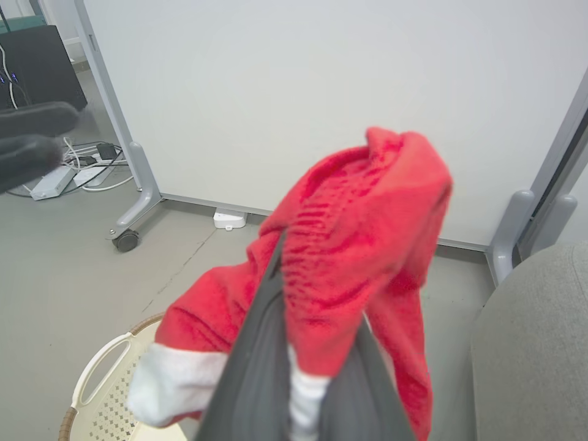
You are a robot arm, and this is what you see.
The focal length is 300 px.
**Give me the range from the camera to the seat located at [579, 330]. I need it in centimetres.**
I'd say 25.6 centimetres.

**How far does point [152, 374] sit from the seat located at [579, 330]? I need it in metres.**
roughly 0.355 metres

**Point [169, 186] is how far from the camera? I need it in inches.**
35.2 inches or so.

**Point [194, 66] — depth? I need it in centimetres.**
Estimated at 63.3 centimetres.

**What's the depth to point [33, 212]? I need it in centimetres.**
101.8 centimetres or so.

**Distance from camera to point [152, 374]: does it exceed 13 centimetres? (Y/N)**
N

